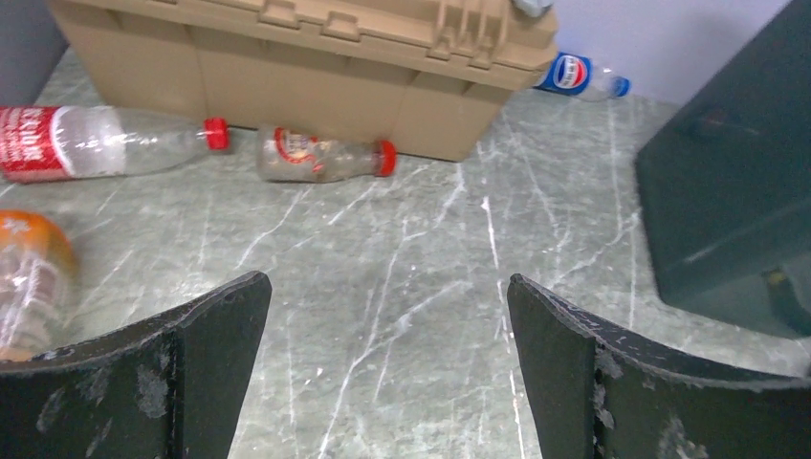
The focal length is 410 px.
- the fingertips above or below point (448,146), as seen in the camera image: below
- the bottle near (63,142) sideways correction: left 0.295m
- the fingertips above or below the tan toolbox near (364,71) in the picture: below
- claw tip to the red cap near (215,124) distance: 0.343m
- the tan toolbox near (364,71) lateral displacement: left 0.034m
